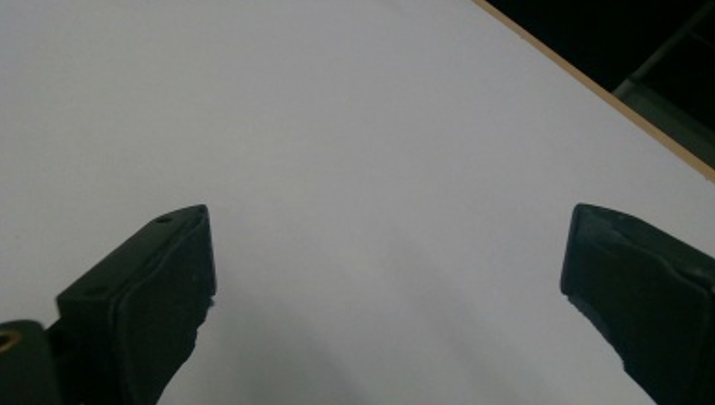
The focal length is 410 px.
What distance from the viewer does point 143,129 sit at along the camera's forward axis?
0.161m

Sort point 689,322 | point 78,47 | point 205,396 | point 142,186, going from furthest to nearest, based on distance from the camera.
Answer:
1. point 78,47
2. point 142,186
3. point 205,396
4. point 689,322

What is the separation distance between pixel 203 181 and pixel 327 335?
2.95 inches

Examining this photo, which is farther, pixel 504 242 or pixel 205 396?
pixel 504 242

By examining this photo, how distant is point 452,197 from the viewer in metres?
0.202

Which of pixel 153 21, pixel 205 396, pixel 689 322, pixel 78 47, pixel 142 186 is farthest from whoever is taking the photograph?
pixel 153 21

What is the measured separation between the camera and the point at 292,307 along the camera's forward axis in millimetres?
136

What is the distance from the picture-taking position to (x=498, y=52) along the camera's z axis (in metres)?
0.346

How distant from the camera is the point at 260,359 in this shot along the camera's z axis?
122 millimetres

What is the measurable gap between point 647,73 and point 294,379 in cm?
166.2

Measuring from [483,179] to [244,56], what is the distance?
0.146 metres

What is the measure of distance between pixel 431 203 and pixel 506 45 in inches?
9.53

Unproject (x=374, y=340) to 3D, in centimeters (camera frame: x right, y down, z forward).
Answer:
(0.6, 4.7, 13.9)

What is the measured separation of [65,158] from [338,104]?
12.6 centimetres

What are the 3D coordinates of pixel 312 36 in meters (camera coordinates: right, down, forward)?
(-0.028, -0.105, 0.253)

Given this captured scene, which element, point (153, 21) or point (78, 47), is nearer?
point (78, 47)

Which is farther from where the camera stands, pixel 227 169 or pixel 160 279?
pixel 227 169

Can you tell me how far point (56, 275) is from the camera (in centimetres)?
11.6

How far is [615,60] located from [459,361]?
5.346 feet

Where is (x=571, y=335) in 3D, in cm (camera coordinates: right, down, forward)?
(9.1, 5.7, 17.3)

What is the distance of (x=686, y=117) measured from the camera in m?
1.389

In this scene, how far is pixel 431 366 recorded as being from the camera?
14.1 centimetres

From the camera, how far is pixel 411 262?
16.7 cm
